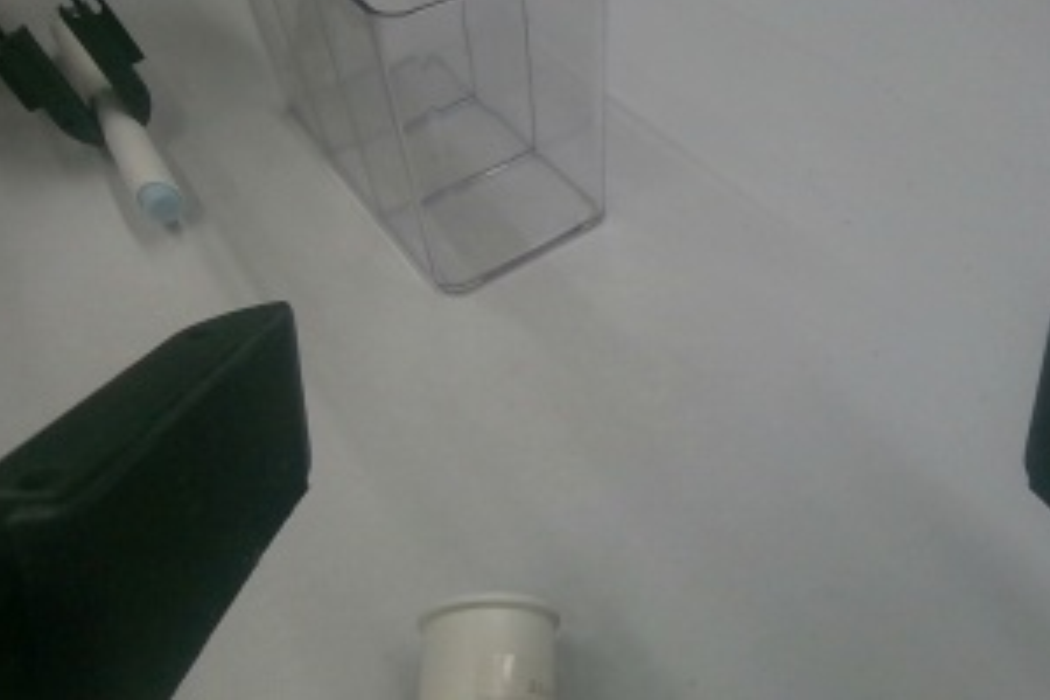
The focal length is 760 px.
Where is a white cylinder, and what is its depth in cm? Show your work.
Pixel: (488, 631)
Opposite edges: (425, 645), (554, 645)
Span in the image = 554 − 425 = 129 px
Physical span ≈ 2.3 cm
Depth = focal length × physical span ÷ span in the image = 760 × 2.3 ÷ 129 = 13.6 cm
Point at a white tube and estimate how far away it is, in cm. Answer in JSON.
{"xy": [134, 152], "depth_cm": 24.3}
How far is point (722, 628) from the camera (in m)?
0.156
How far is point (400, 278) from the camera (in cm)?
22.4
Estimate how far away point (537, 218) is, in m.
0.233
